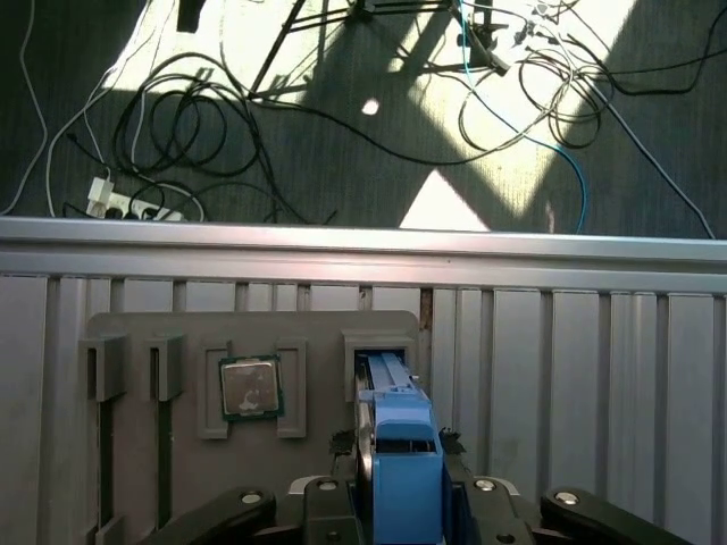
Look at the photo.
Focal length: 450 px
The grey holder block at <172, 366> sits 26.1 centimetres from the camera.
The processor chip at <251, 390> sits 26.7 centimetres from the camera.
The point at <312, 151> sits 112.6 centimetres from the camera.
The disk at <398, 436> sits 13.8 centimetres from the camera.
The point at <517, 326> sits 29.5 centimetres from the camera.
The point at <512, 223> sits 113.8 centimetres from the camera.
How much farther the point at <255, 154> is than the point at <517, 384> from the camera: 83.1 centimetres.
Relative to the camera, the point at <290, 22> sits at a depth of 97.2 centimetres.
